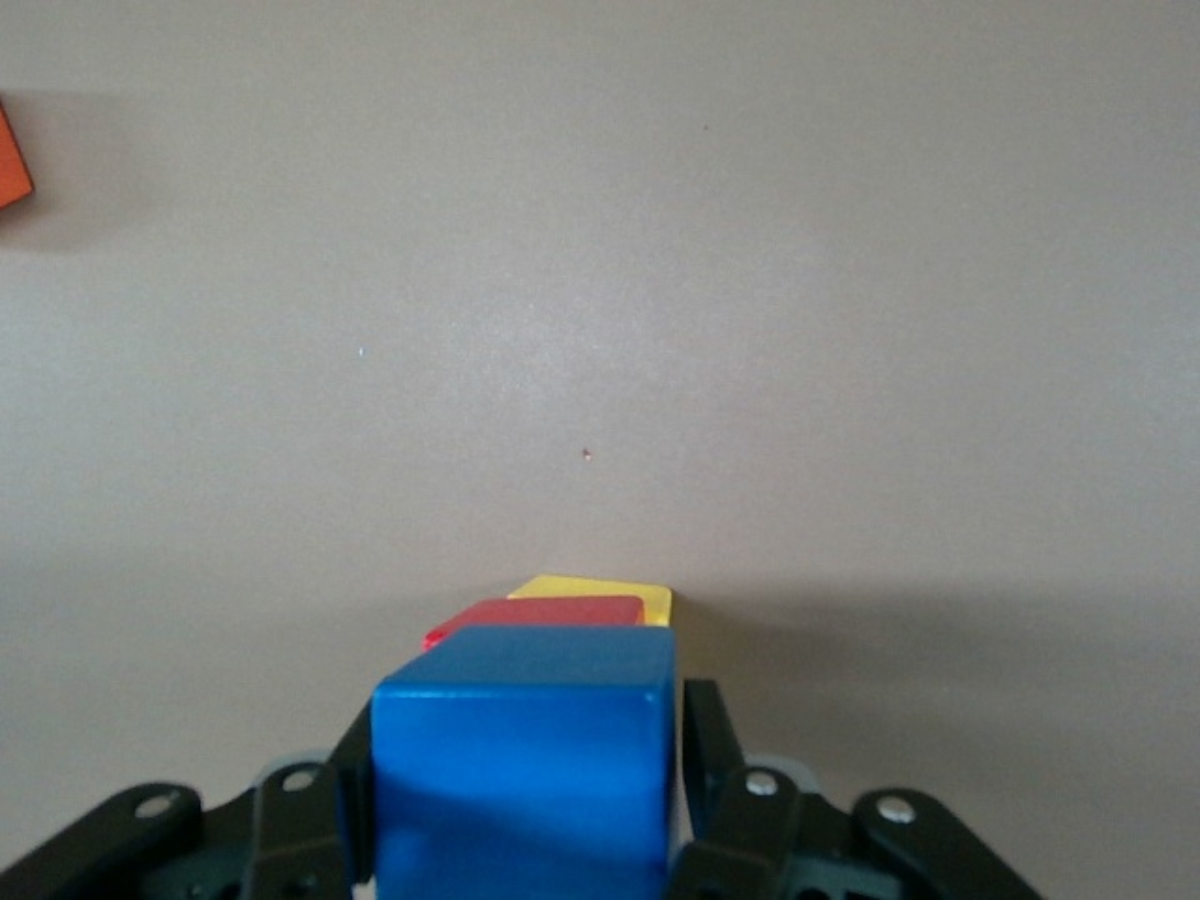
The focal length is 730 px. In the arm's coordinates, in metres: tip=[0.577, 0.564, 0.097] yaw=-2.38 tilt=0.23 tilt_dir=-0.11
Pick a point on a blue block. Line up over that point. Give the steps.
Blue block: pixel (522, 741)
Going straight down, the gripper lands at: (556, 717)
Offset right in the picture ≈ 0.003 m
Offset up in the picture ≈ 0.011 m (measured in the arm's xy plane; from this camera angle, the point appears below the landing spot)
Picture right, in the arm's axes = (cos(yaw), sin(yaw)) = (cos(-2.38), sin(-2.38)) = (-0.724, -0.690)
Picture up, in the arm's axes = (-sin(yaw), cos(yaw)) = (0.690, -0.724)
Move = offset right · picture right + offset up · picture up = 0.003 · (-0.724, -0.690) + 0.011 · (0.690, -0.724) = (0.005, -0.010) m
Goal = tip + move = (0.577, 0.564) + (0.005, -0.010) = (0.582, 0.554) m
Length of the move = √(0.005² + (-0.010)²) = 0.011 m
Lined up before the move (within 0.02 m)? 0.011 < 0.02, so yes
